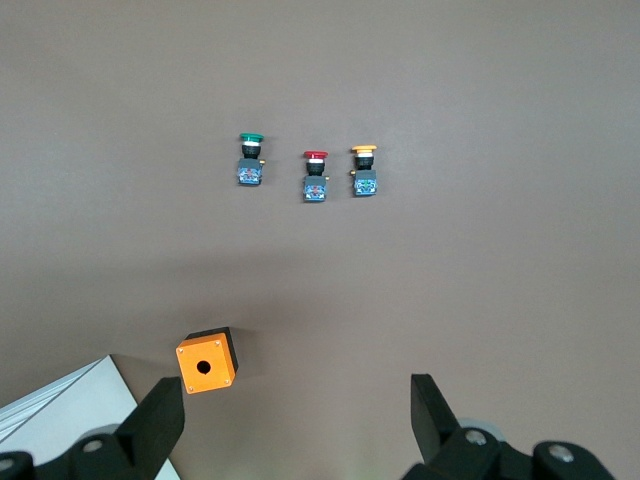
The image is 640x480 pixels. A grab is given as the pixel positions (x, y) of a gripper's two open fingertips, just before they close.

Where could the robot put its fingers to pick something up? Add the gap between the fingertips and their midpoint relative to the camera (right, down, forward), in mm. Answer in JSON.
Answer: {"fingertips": [[236, 158], [269, 161]], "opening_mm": 54, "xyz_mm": [-111, -130, 620]}

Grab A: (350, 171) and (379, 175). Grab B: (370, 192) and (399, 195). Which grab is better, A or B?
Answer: A

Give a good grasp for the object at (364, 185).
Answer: [[347, 182], [380, 182]]

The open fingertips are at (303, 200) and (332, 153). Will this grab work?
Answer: Yes

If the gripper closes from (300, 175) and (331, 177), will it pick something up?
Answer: Yes

